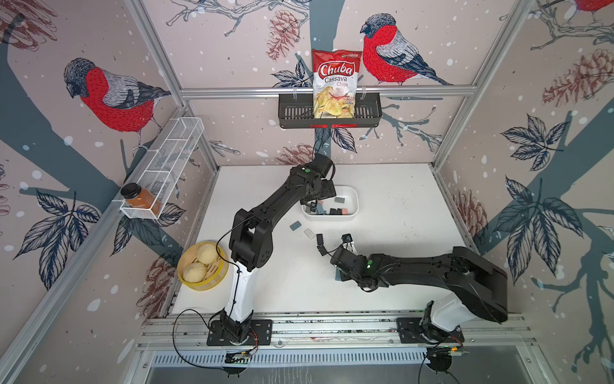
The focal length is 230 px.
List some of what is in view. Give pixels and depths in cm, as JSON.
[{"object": "Chuba cassava chips bag", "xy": [335, 72], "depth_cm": 86.4}, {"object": "left black power cable", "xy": [174, 348], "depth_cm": 72.3}, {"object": "blue eraser", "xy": [295, 225], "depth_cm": 99.9}, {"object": "orange spice jar black lid", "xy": [135, 195], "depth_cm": 60.3}, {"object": "white eraser", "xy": [308, 231], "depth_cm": 97.8}]
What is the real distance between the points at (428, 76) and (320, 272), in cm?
88.7
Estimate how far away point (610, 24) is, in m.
0.53
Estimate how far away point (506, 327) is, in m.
0.76
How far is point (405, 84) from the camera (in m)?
0.96
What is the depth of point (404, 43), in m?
0.85
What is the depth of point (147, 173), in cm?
73.3
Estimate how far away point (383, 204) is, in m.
1.07
